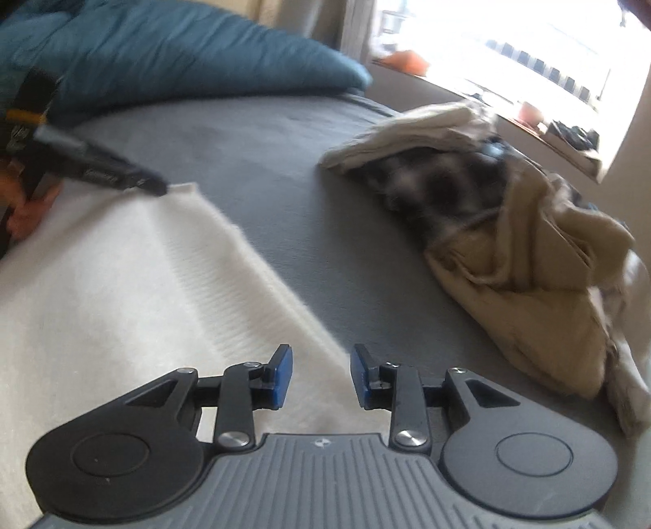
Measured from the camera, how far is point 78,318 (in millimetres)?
147

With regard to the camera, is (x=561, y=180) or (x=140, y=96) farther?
(x=140, y=96)

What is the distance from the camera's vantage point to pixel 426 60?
4.462 ft

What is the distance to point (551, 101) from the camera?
1.391 m

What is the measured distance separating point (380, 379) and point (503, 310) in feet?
0.672

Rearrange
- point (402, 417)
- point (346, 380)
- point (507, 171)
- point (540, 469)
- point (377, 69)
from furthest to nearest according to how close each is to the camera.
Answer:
point (377, 69) → point (507, 171) → point (346, 380) → point (402, 417) → point (540, 469)

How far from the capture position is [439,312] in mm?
263

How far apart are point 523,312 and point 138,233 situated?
0.349 m

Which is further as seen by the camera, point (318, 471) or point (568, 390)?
point (568, 390)

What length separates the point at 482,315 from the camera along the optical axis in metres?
0.250

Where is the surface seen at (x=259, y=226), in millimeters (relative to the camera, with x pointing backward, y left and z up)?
(-291, 64, 52)

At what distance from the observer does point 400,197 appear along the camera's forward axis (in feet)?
1.076

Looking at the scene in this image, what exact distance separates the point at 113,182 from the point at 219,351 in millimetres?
174

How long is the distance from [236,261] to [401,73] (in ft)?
5.557

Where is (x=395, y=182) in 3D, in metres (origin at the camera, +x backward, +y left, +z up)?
(-0.332, -0.083, 0.111)

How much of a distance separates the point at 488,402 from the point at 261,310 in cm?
15.7

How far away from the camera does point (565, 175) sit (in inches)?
43.08

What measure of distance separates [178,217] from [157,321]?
11.9cm

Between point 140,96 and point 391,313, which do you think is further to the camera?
point 140,96

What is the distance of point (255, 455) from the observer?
52 mm

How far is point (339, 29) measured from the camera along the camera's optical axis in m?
1.186

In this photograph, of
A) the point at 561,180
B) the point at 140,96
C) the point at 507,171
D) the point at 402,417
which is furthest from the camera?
the point at 140,96

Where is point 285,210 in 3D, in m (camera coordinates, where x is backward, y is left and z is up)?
(-0.321, 0.042, 0.074)
